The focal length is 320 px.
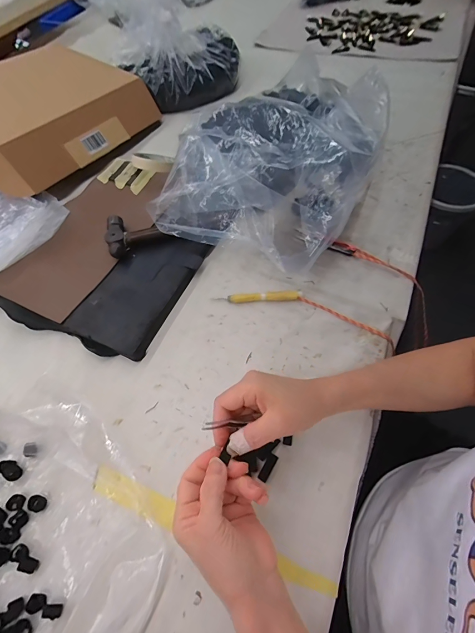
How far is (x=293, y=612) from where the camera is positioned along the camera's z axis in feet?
0.793

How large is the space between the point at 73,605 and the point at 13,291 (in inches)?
15.14

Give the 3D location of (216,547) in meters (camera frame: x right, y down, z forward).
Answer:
(-0.015, 0.170, 0.233)

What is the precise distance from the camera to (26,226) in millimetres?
521

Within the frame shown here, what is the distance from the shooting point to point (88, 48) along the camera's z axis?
107.3 centimetres

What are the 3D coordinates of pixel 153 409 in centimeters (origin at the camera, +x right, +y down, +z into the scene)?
(-10.3, 11.3, 38.4)

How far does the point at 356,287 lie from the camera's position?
474mm

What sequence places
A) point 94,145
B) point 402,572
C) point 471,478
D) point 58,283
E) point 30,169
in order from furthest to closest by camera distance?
point 94,145
point 30,169
point 58,283
point 402,572
point 471,478

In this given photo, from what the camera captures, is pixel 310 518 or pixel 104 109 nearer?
pixel 310 518

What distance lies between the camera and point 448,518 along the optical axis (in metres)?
0.273

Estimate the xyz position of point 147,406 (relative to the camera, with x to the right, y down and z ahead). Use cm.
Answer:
(-11.0, 11.1, 38.6)

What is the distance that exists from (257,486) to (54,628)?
231 mm

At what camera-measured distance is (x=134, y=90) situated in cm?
69.8

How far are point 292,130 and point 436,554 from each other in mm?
572

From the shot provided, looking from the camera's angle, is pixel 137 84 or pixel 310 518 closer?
pixel 310 518

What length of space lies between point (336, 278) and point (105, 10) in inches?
58.81

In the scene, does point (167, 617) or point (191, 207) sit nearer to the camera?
point (167, 617)

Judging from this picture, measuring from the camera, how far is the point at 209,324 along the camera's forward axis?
0.443 meters

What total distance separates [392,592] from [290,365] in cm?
23.7

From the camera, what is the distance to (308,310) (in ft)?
1.455

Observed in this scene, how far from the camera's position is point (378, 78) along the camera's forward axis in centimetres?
47.8

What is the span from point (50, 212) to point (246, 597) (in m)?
0.580

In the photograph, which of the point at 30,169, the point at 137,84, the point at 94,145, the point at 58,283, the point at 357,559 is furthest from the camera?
the point at 137,84
